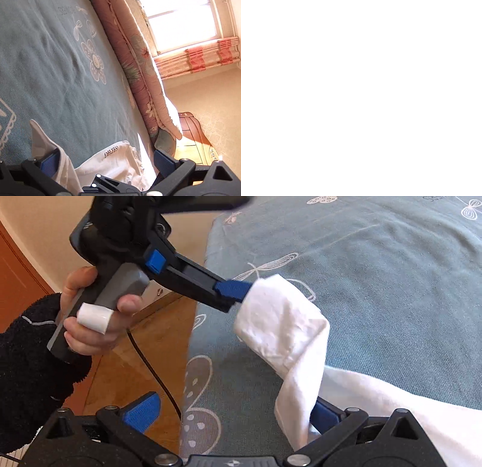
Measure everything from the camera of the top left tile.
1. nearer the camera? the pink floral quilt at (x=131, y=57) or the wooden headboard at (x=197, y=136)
The closer one is the pink floral quilt.
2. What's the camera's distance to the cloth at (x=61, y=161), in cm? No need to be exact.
Maybe 12 centimetres.
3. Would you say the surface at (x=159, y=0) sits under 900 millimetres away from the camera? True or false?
false
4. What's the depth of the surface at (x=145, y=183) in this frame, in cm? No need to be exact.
The camera is 65 centimetres from the surface at (x=145, y=183).
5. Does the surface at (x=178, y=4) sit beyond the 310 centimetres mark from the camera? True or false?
false
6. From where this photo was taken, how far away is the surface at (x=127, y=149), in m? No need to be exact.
Roughly 0.53 metres.
